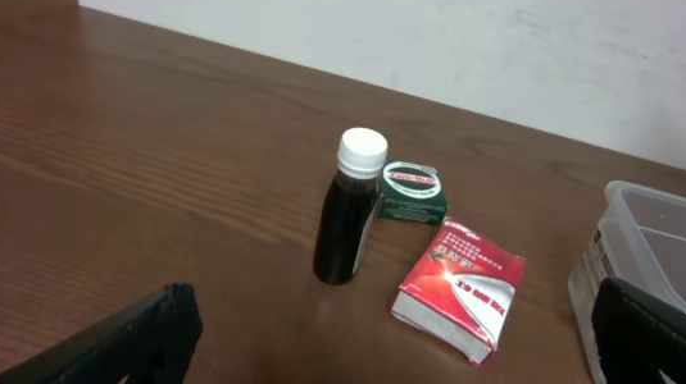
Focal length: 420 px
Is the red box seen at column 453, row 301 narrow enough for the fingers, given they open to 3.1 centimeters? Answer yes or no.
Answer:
No
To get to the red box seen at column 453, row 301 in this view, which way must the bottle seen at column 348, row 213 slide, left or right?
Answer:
Right
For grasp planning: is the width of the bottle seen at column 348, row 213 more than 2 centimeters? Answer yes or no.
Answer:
Yes
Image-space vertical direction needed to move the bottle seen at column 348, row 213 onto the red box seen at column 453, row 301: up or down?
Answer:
Down
